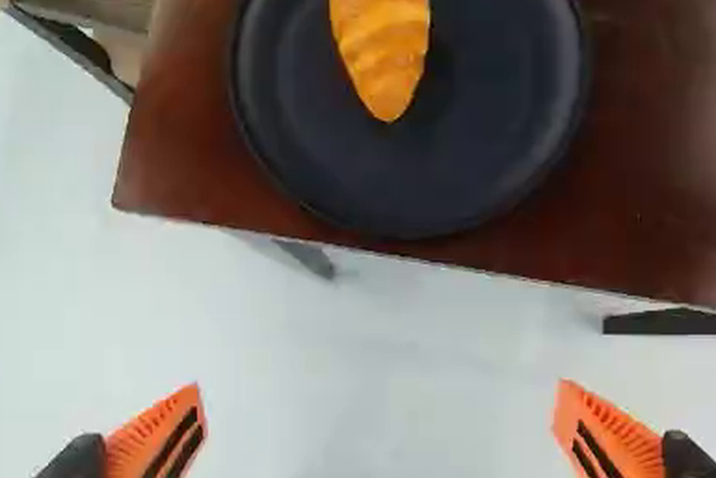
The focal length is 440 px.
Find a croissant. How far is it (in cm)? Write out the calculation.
Position in the image: (380, 8)
Edge pixels: (331, 22), (428, 22)
Span in the image = 428 - 331 = 97 px
Real span: about 6.4 cm
Distance from the camera = focal length * real span / span in the image = 440 * 6.4 / 97 = 29.0 cm
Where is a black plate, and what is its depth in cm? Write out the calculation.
Position in the image: (491, 119)
Edge pixels: (231, 66), (584, 66)
Span in the image = 584 - 231 = 353 px
Real span: about 25.1 cm
Distance from the camera = focal length * real span / span in the image = 440 * 25.1 / 353 = 31.3 cm
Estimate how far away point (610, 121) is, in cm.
32.4
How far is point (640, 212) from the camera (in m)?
0.320
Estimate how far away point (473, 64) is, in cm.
32.6
